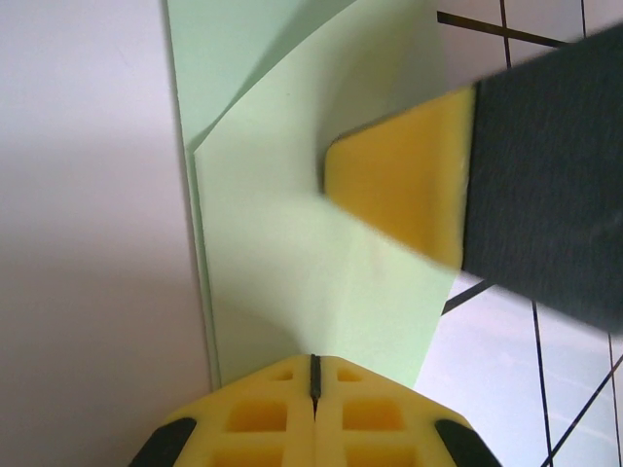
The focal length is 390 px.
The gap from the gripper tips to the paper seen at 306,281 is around 2 centimeters.
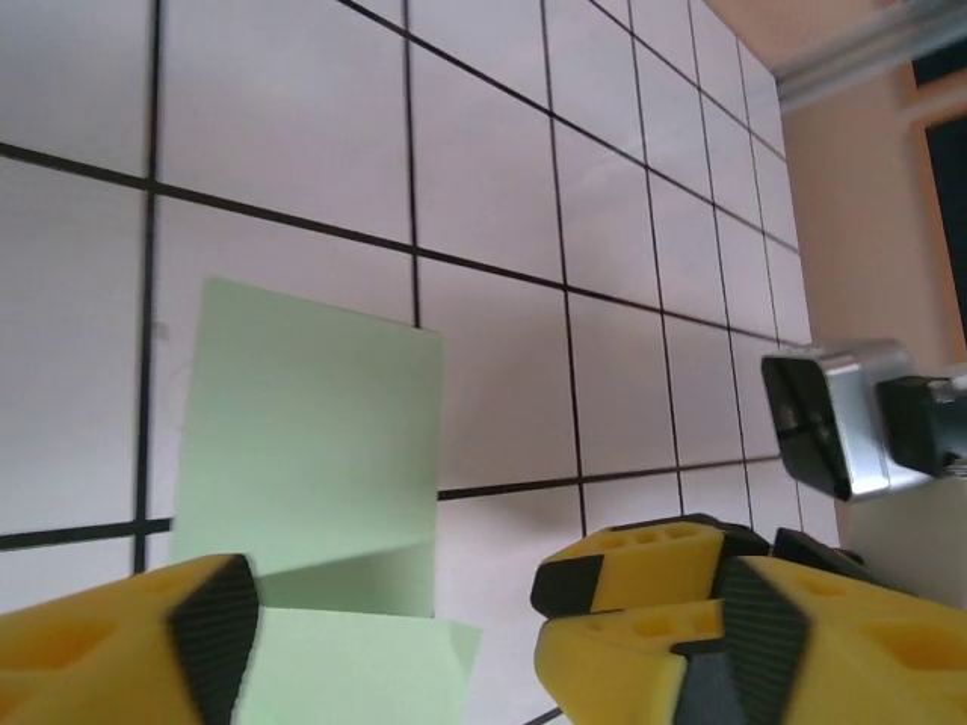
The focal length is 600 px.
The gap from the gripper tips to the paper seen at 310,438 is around 12 centimeters.
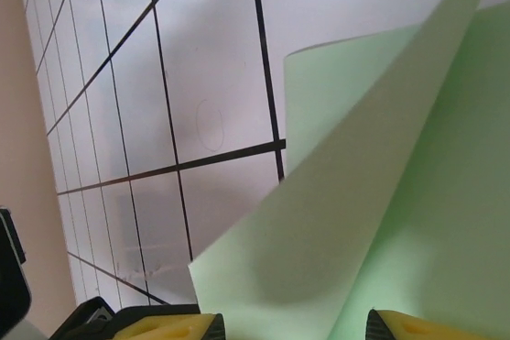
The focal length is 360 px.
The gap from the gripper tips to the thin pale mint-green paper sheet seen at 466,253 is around 5 centimeters.
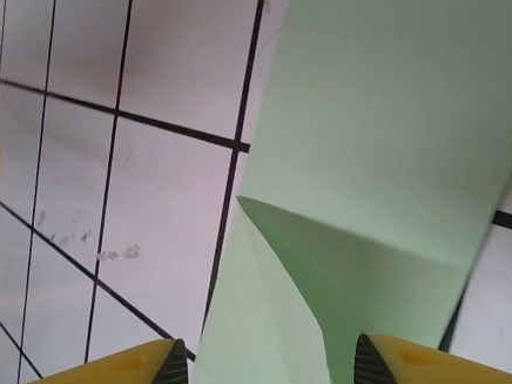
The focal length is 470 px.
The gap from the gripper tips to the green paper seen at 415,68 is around 10 centimeters.
